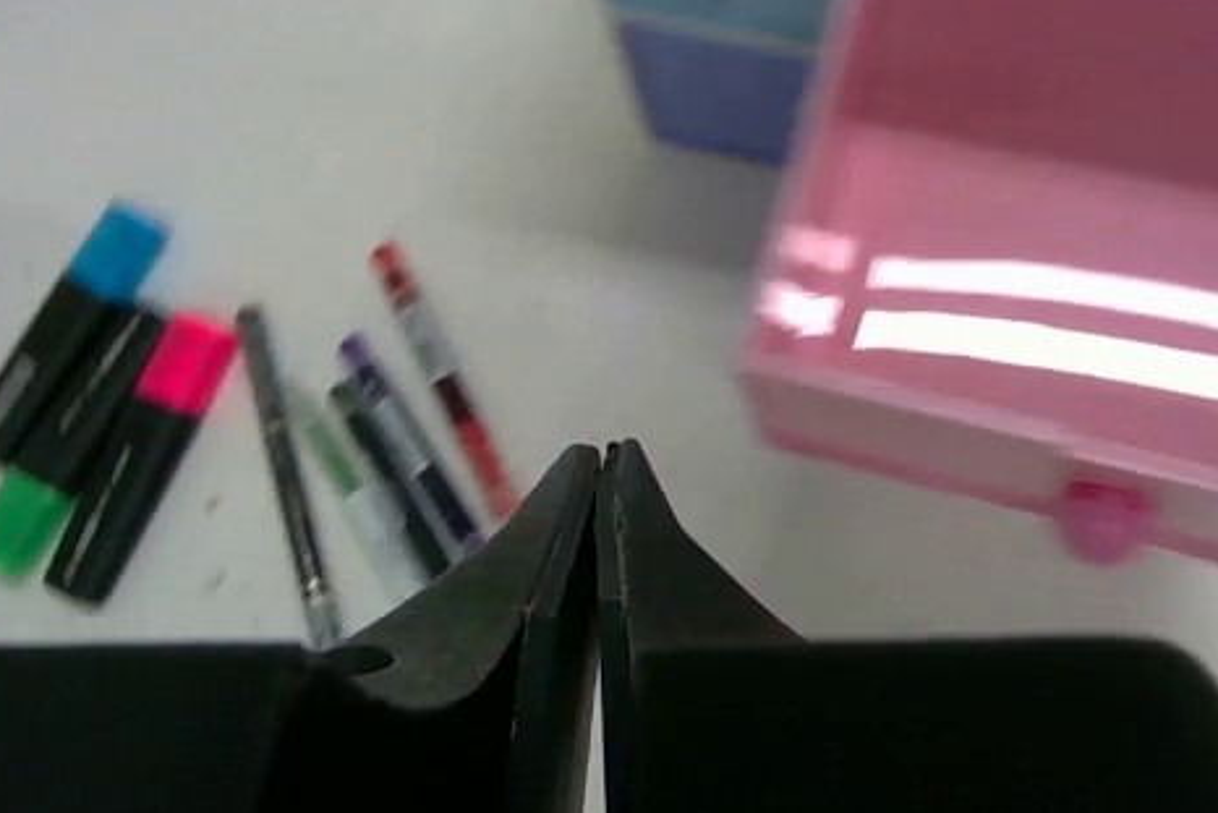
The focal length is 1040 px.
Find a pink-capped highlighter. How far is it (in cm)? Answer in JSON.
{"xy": [192, 362], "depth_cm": 36.6}
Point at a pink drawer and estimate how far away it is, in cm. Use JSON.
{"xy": [1119, 252], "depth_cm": 25.0}
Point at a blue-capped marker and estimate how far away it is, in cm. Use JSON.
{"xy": [98, 286], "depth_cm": 37.9}
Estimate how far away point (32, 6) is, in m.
0.449
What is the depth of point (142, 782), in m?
0.031
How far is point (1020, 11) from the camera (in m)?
0.273
